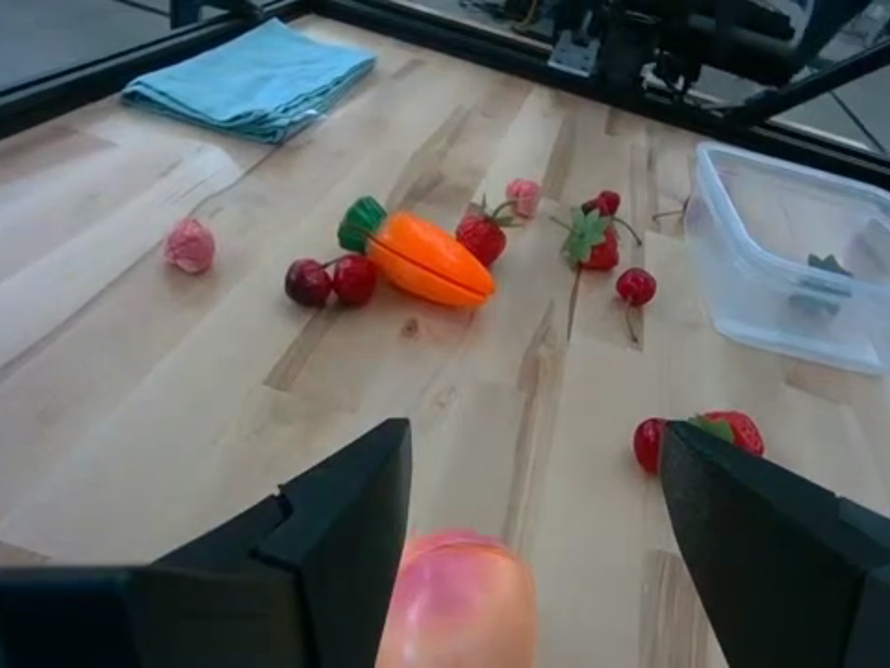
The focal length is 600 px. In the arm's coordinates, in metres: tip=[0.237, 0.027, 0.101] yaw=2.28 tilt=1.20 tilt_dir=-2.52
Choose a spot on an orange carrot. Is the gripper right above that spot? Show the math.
Orange carrot: at (423, 260)
Where the gripper would land: below the image
Error right in the image ≈ -0.020 m
Error up in the image ≈ 0.213 m
Image right, in the arm's axes = (cos(yaw), sin(yaw)) = (cos(2.28), sin(2.28)) = (-0.651, 0.759)
Image up, in the arm's axes = (-sin(yaw), cos(yaw)) = (-0.759, -0.651)
Move = error right × image right + error up × image up = -0.020 × (-0.651, 0.759) + 0.213 × (-0.759, -0.651) = (-0.149, -0.154) m
Goal = tip + move = (0.237, 0.027) + (-0.149, -0.154) = (0.088, -0.127) m
Length of the move = √((-0.149)² + (-0.154)²) = 0.214 m
Lined up (within 0.02 m)? 0.214 ≥ 0.02, so no
